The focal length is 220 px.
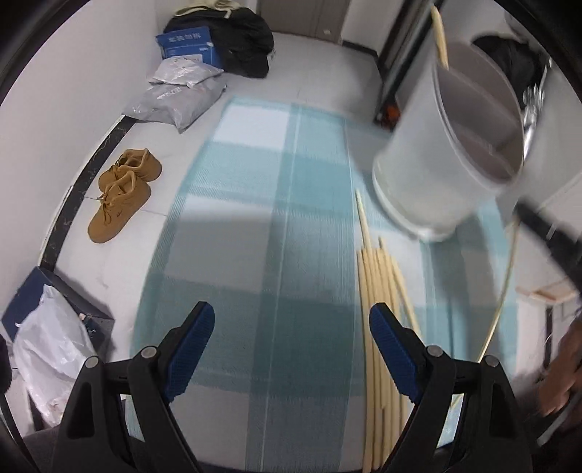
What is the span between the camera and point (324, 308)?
0.528ft

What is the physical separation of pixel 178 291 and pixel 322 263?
11.2 cm

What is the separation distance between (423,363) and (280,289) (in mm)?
113

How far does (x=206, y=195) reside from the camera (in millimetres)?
178

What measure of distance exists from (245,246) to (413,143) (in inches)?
6.01

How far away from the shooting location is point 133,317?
48.8 cm

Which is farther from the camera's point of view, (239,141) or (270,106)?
(270,106)

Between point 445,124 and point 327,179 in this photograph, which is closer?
point 445,124

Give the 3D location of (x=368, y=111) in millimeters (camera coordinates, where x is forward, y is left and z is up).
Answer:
(989, -417, 731)

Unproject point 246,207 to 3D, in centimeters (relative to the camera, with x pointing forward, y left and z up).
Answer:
(18.1, 3.7, 3.3)

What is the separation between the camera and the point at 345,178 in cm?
21.4

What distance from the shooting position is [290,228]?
18.1cm

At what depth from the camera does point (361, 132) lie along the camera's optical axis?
25.3 cm

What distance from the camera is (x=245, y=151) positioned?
0.672 feet

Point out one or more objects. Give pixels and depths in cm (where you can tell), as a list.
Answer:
- holder [444,153]: 11.5 cm
- stick [440,36]
- blue box [189,46]
- black bag [240,40]

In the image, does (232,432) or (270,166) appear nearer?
(232,432)

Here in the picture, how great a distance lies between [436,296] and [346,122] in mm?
235

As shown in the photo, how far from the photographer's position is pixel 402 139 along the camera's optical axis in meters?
0.15
